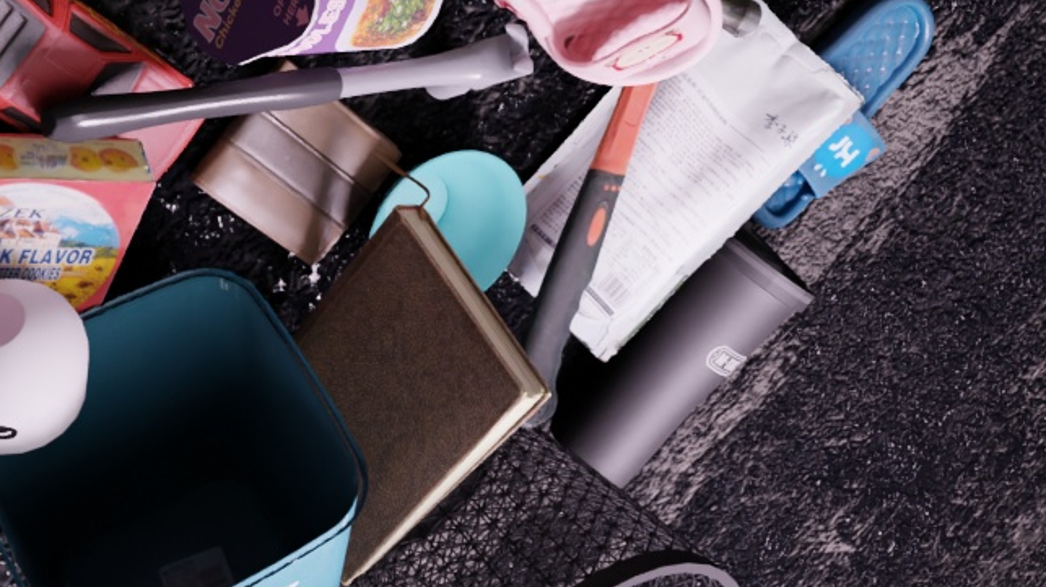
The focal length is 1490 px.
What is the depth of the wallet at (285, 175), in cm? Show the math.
Edge pixels: (231, 123), (354, 219)
Physical size across the line of sight ≈ 10.1 cm
Size in pixels = sqrt((354 - 231)^2 + (219 - 123)^2) = 156 px
Distance from the camera = focal length * physical size / size in pixels = 1490 * 10.1 / 156 = 96.5 cm
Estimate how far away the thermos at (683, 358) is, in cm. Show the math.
Edge pixels: (569, 450), (772, 249)
Physical size across the line of sight ≈ 21.7 cm
Size in pixels = sqrt((772 - 569)^2 + (450 - 249)^2) = 286 px
Distance from the camera = focal length * physical size / size in pixels = 1490 * 21.7 / 286 = 113.1 cm
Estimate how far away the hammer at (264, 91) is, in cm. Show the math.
Edge pixels: (47, 134), (531, 51)
Physical size across the line of sight ≈ 28.5 cm
Size in pixels = sqrt((531 - 47)^2 + (134 - 51)^2) = 491 px
Distance from the camera = focal length * physical size / size in pixels = 1490 * 28.5 / 491 = 86.5 cm
